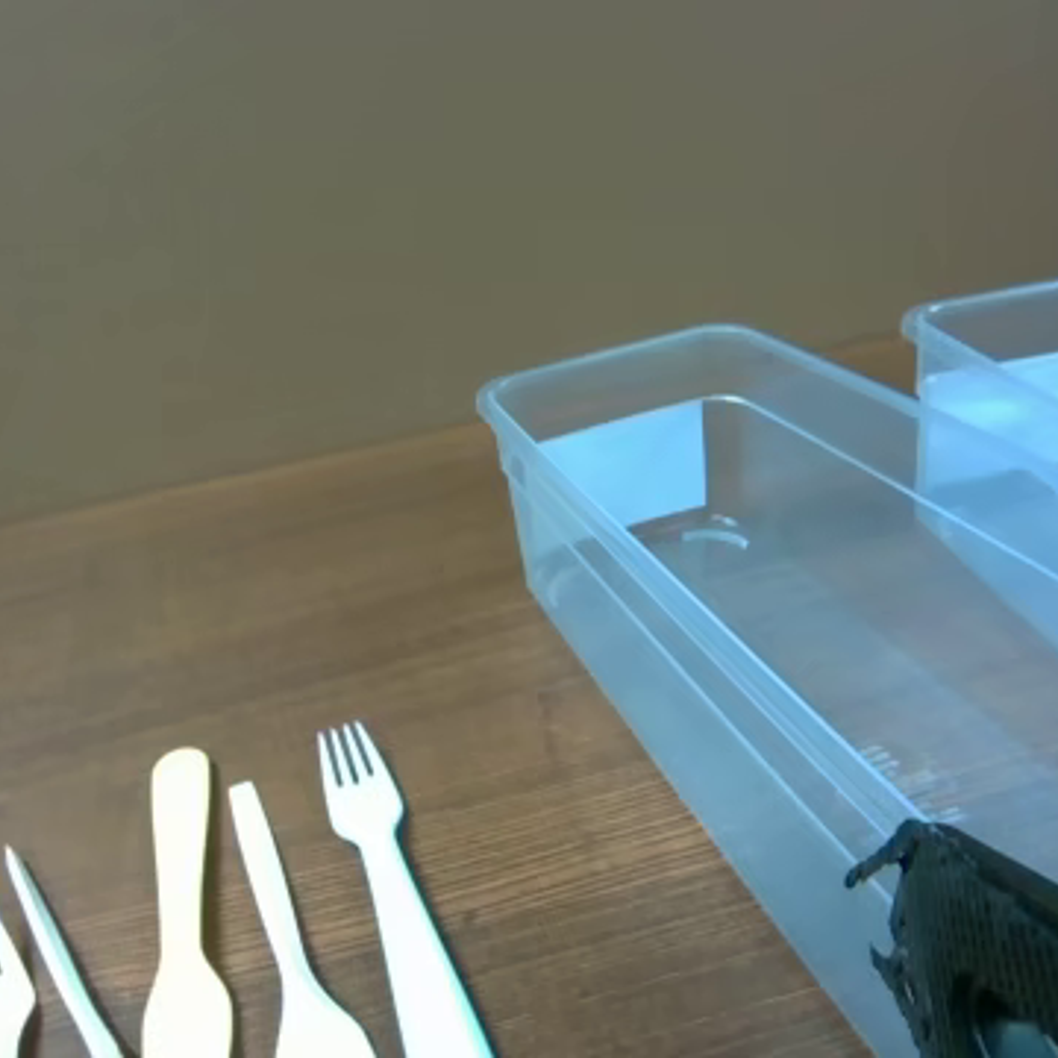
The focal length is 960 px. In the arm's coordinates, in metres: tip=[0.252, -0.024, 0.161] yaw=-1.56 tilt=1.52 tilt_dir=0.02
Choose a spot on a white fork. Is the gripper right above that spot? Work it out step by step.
White fork: pixel (433, 988)
Where the gripper would land: below the picture
Error right in the picture ≈ -0.030 m
Error up in the picture ≈ 0.113 m
Picture right, in the arm's axes = (cos(yaw), sin(yaw)) = (cos(-1.56), sin(-1.56)) = (0.011, -1.000)
Picture up, in the arm's axes = (-sin(yaw), cos(yaw)) = (1.000, 0.011)
Move = error right × picture right + error up × picture up = -0.030 × (0.011, -1.000) + 0.113 × (1.000, 0.011) = (0.113, 0.031) m
New position = tip + move = (0.252, -0.024) + (0.113, 0.031) = (0.365, 0.007) m
Distance to move = √(0.113² + 0.031²) = 0.117 m
Lined up (within 0.02 m)? 0.117 ≥ 0.02, so no
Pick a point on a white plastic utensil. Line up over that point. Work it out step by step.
White plastic utensil: pixel (186, 1012)
Where the gripper would land: below the picture
Error right in the picture ≈ -0.105 m
Error up in the picture ≈ 0.112 m
Picture right, in the arm's axes = (cos(yaw), sin(yaw)) = (cos(-1.56), sin(-1.56)) = (0.011, -1.000)
Picture up, in the arm's axes = (-sin(yaw), cos(yaw)) = (1.000, 0.011)
Move = error right × picture right + error up × picture up = -0.105 × (0.011, -1.000) + 0.112 × (1.000, 0.011) = (0.111, 0.106) m
New position = tip + move = (0.252, -0.024) + (0.111, 0.106) = (0.363, 0.082) m
Distance to move = √(0.111² + 0.106²) = 0.153 m
Lined up already (within 0.02 m)? 0.153 ≥ 0.02, so no
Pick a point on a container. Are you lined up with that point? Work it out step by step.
Container: pixel (806, 601)
Where the gripper would land: below the picture
Error right in the picture ≈ 0.132 m
Error up in the picture ≈ 0.281 m
Picture right, in the arm's axes = (cos(yaw), sin(yaw)) = (cos(-1.56), sin(-1.56)) = (0.011, -1.000)
Picture up, in the arm's axes = (-sin(yaw), cos(yaw)) = (1.000, 0.011)
Move = error right × picture right + error up × picture up = 0.132 × (0.011, -1.000) + 0.281 × (1.000, 0.011) = (0.282, -0.129) m
New position = tip + move = (0.252, -0.024) + (0.282, -0.129) = (0.534, -0.153) m
Distance to move = √(0.282² + (-0.129)²) = 0.310 m
Lined up (within 0.02 m)? 0.310 ≥ 0.02, so no
